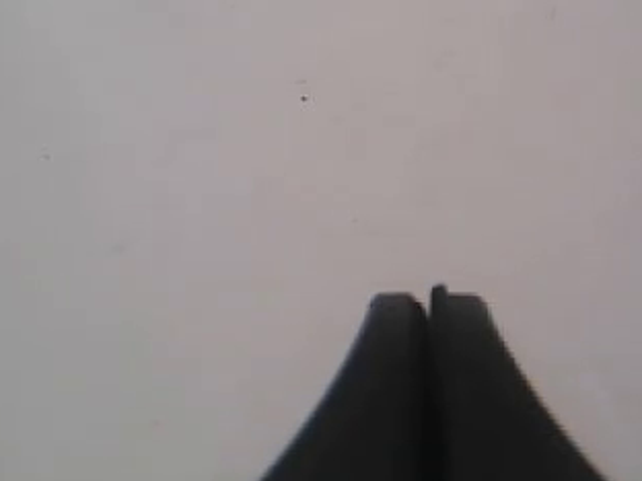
Query: what's the gap in depth from the surface at (140,264) to the surface at (105,95)
Tell me briefly.
Result: Just about 5.2 cm.
Query: Who's farther from the camera here, the surface at (630,216) or the surface at (157,33)? Tell me briefly.
Result: I think the surface at (157,33).
Query: Checking: how far is the surface at (157,33) from the surface at (445,60)? Tell me briefly.
Result: It comes to 11.2 cm.
Query: How far is the surface at (445,60) from where the picture was taken? Tell me briefly.
Result: The camera is 35.6 cm from the surface at (445,60).
Query: Depth estimate for the surface at (282,114), please. Tell me briefly.
Result: About 35.0 cm.
Query: I'd like the distance from the camera to the surface at (155,257). Tell me briefly.
Result: Depth: 31.6 cm.
